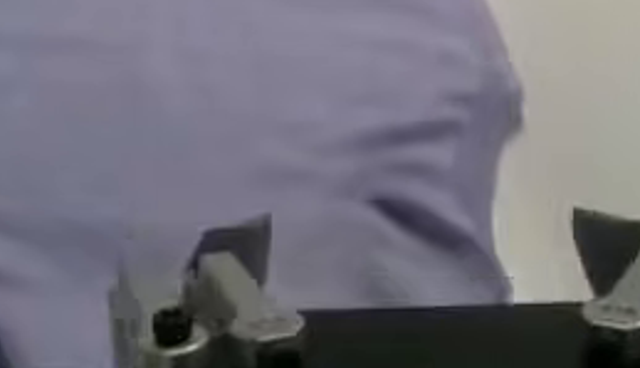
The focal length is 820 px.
distance from camera to the point at x=132, y=53 in millimetres? Just the number.
411
The point at x=492, y=250: more than 150 millimetres from the lens or not?
Yes
Depth to the shirt at pixel x=67, y=90, please. Use millimetres. Just the number.
390
How much distance separates the camera from the point at x=406, y=297 in millimetres? Just the number.
283
